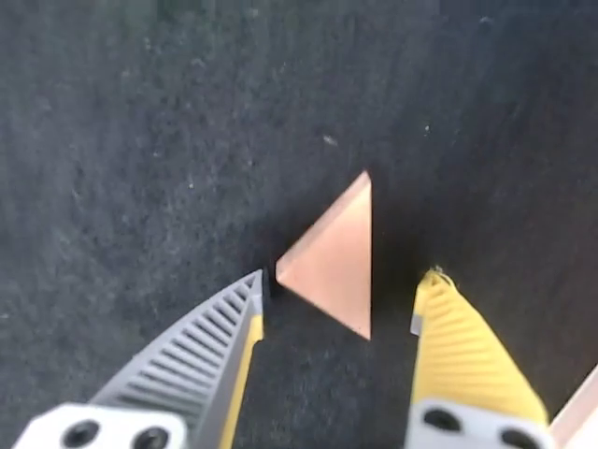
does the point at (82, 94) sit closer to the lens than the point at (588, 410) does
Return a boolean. true
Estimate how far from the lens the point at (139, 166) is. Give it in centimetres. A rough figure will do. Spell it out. ten centimetres
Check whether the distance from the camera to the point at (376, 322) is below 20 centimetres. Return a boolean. true
